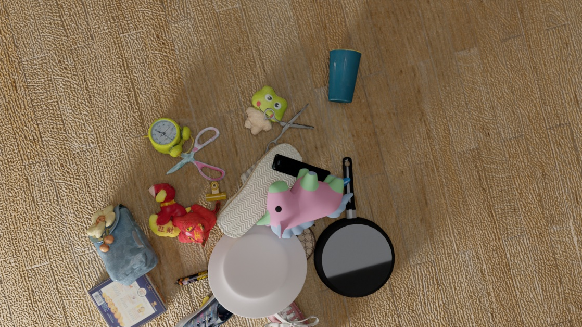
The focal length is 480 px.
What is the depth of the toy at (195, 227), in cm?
115.5
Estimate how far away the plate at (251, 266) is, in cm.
114.1
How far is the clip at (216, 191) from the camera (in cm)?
119.3
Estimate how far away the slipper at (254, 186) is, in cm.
118.1
